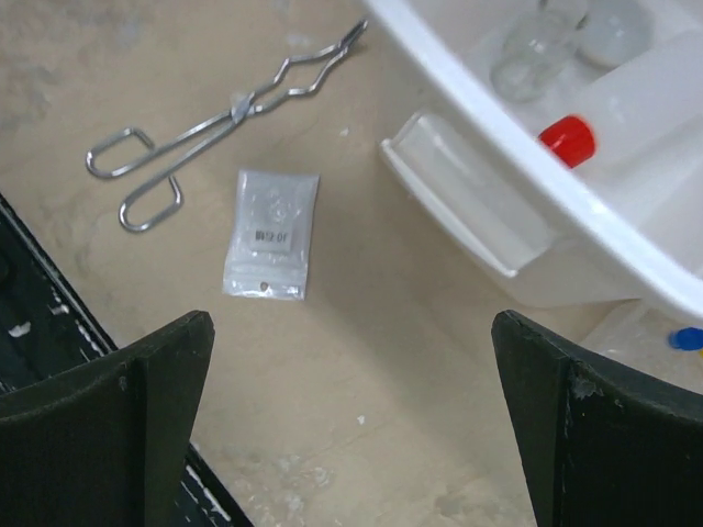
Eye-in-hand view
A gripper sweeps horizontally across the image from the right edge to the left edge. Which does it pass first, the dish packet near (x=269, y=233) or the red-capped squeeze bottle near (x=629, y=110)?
the red-capped squeeze bottle
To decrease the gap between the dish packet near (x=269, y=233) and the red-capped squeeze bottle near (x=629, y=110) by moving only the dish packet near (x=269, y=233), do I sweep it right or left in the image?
right
